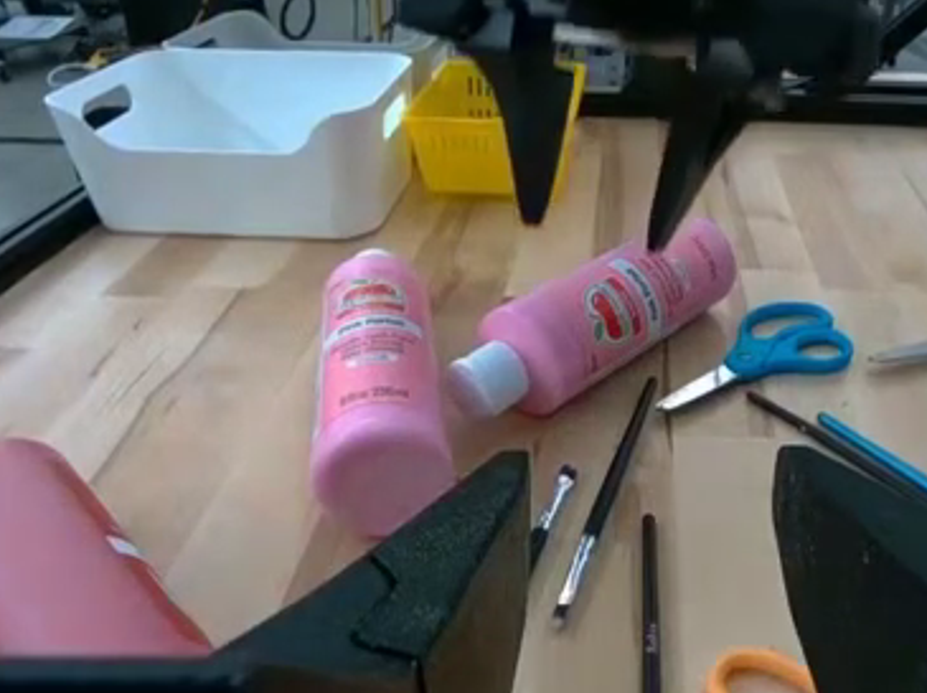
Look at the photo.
the white cap at (486, 376) est. width (cm): 3.1
farther of the red tube at (34, 572) and the white cap at (486, 376): white cap
